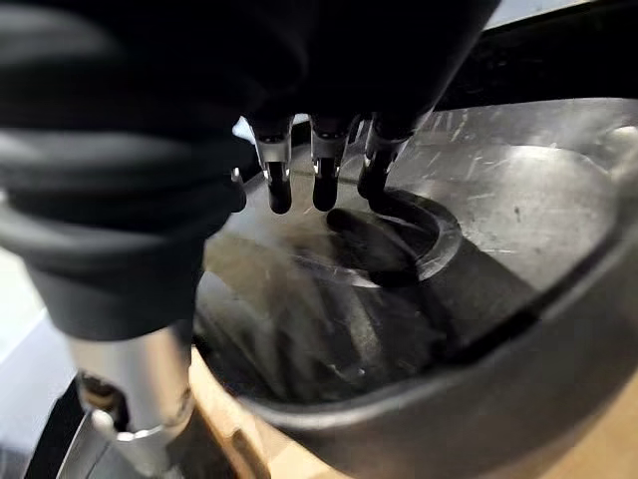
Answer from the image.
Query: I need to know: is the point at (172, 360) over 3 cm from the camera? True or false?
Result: true
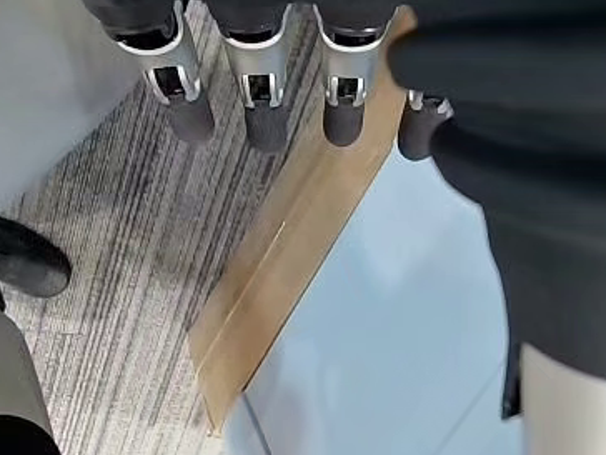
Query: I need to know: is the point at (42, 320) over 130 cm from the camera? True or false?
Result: false
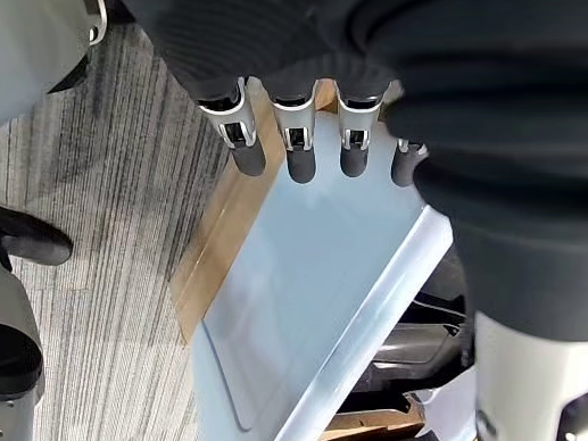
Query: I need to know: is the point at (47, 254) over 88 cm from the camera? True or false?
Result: false
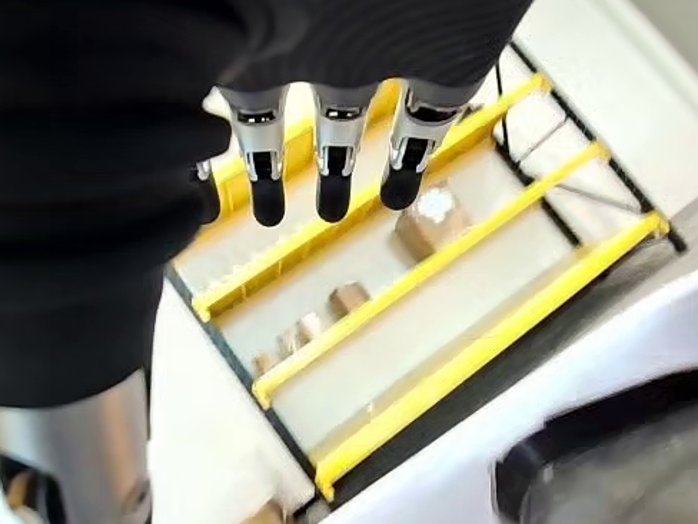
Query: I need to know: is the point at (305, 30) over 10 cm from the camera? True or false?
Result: false
